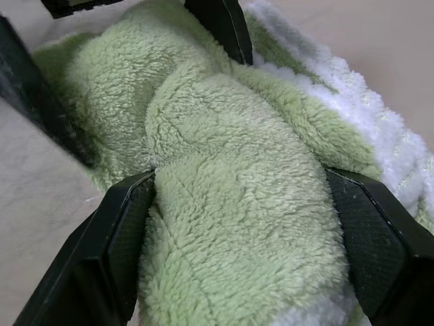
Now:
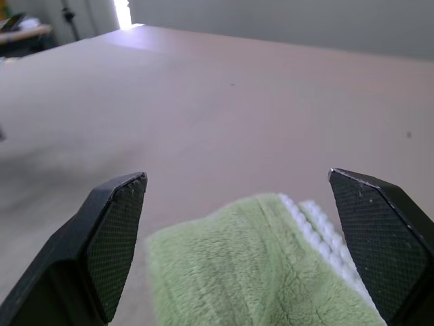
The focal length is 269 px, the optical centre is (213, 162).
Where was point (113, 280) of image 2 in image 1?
on the gripper
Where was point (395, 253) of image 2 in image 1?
on the gripper
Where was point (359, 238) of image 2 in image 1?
on the gripper
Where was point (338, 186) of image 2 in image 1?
on the gripper
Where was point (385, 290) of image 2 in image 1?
on the gripper
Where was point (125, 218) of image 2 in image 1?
on the gripper
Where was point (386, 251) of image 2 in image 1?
on the gripper
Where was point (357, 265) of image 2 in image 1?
on the gripper
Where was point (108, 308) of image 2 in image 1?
on the gripper
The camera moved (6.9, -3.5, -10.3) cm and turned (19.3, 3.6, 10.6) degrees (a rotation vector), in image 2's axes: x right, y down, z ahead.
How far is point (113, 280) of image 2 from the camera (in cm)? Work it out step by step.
Match in image 1: it moves with the camera, so can't triangulate
Depth by eye ≈ 7.0 cm
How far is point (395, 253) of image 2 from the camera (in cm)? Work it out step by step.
Match in image 1: it moves with the camera, so can't triangulate
Depth by eye ≈ 6.7 cm
